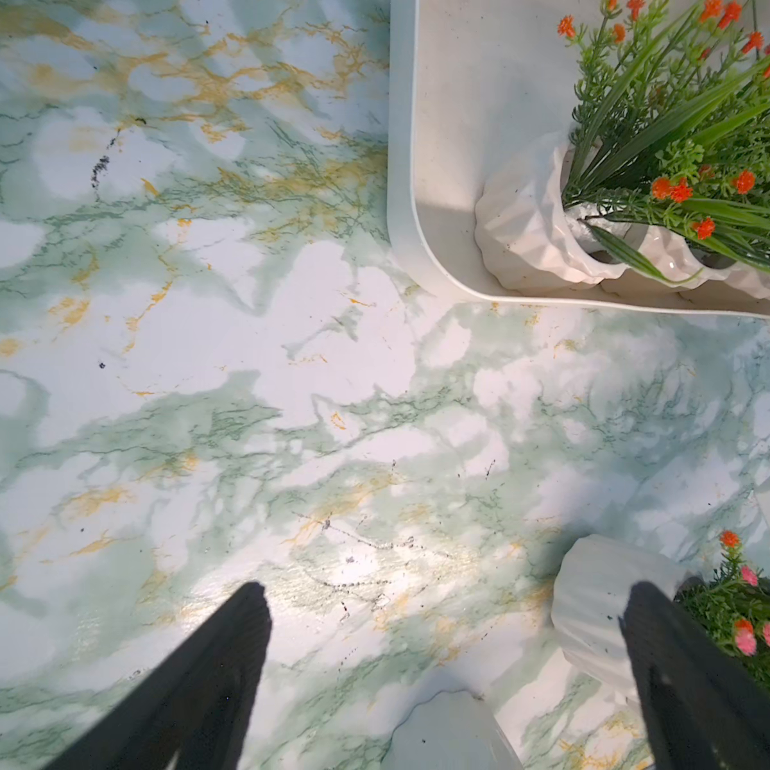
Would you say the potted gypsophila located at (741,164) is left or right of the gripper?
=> right
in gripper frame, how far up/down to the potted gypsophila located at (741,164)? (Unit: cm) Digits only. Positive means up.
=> 7.4
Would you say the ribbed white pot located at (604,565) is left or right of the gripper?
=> right
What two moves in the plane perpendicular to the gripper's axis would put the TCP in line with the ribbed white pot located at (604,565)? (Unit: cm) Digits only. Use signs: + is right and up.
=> (12.4, -18.1)
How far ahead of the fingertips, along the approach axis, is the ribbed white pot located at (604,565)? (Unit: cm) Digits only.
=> 15.8
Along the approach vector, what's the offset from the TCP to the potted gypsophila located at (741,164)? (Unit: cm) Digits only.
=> 15.9
